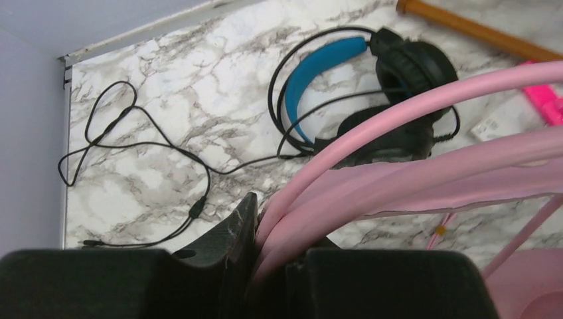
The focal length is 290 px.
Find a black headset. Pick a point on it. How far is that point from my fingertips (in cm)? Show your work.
Where the fingertips would meet: pixel (270, 199), depth ≈ 14.9 cm
Black headset: pixel (415, 69), depth ≈ 29.2 cm
Forward = object depth − fingertip depth = 29.2 − 14.9 = 14.3 cm
Right of the fingertips ≈ 14.1 cm
Down from the fingertips ≈ -11.4 cm
Straight-line distance = √(forward² + right² + down²) = √(14.3² + 14.1² + (-11.4)²) = 23.1 cm
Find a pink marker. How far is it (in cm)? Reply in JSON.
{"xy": [542, 96], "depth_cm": 34.0}
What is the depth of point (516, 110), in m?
0.35
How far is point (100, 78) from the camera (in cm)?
52.2
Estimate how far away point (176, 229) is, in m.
0.42
